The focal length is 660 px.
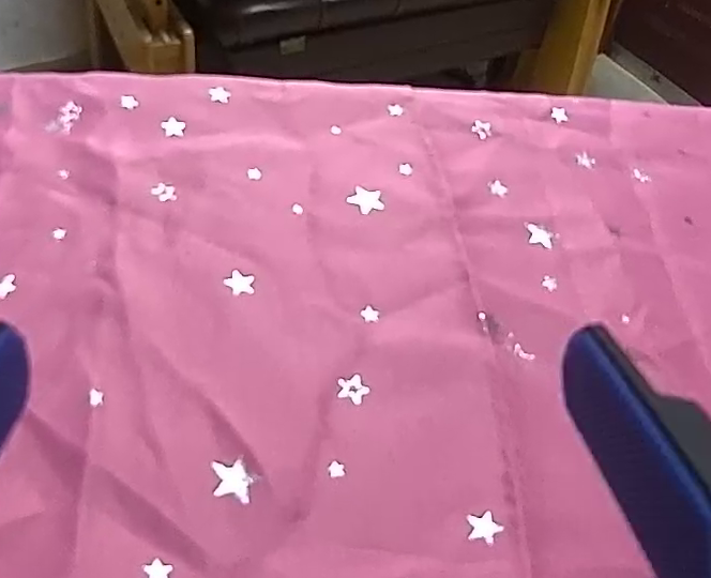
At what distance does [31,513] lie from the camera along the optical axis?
17.1 centimetres

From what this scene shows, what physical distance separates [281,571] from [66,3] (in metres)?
1.556

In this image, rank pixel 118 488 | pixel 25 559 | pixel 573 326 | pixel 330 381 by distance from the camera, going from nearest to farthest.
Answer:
pixel 25 559, pixel 118 488, pixel 330 381, pixel 573 326

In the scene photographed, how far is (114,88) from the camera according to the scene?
310 millimetres

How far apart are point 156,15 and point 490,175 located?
2.640 ft

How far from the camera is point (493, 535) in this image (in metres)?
0.189

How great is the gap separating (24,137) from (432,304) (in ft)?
0.658

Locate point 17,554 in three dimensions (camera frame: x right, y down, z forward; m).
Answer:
(-0.092, 0.081, 0.161)

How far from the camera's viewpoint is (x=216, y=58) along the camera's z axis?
0.990 meters

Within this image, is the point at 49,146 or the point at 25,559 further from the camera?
the point at 49,146

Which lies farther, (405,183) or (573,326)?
(405,183)

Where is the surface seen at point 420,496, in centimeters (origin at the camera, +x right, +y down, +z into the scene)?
(2.0, 6.4, 19.6)

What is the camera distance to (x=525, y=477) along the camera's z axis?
0.665 ft

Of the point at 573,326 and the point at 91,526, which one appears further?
the point at 573,326

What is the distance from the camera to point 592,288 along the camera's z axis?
0.858 ft

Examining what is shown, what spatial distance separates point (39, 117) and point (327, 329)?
181 millimetres

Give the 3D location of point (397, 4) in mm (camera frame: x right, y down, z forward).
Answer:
(82, -503, 1102)

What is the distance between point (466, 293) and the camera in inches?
9.95

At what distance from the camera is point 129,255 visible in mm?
243

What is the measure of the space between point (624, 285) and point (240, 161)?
0.177 metres

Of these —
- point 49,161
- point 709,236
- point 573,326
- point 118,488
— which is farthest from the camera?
point 709,236

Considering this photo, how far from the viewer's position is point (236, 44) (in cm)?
97.5

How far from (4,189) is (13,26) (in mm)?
1390
